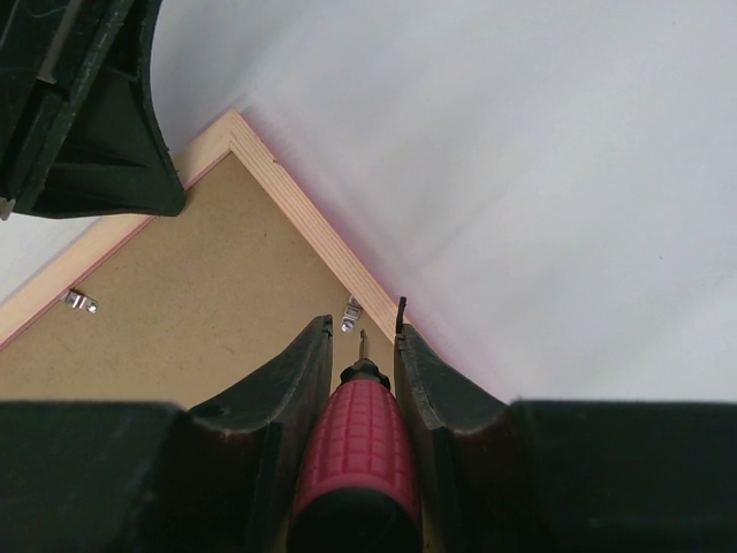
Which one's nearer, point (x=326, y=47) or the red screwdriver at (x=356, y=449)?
the red screwdriver at (x=356, y=449)
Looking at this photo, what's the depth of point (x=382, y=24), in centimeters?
around 23.1 centimeters
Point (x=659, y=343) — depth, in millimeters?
around 258 millimeters
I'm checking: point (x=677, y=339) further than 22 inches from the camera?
no
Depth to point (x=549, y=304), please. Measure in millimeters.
around 253 millimeters
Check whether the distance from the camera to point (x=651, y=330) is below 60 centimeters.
yes
